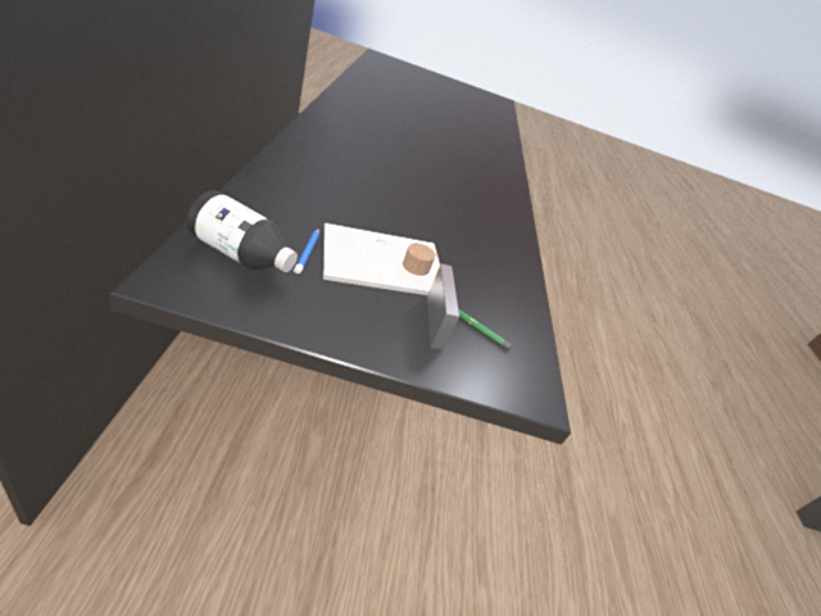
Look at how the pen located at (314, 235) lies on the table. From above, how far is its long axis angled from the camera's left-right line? 84 deg.
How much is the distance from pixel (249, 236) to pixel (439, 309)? 262 millimeters.
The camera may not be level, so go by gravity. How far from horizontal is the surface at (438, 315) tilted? 89 deg.
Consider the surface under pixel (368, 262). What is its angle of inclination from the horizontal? 0 deg.
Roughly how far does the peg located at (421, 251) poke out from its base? 30 millimeters.
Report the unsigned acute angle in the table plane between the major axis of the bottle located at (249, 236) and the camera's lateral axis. 27 deg.
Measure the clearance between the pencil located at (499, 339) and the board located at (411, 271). 17 millimeters.
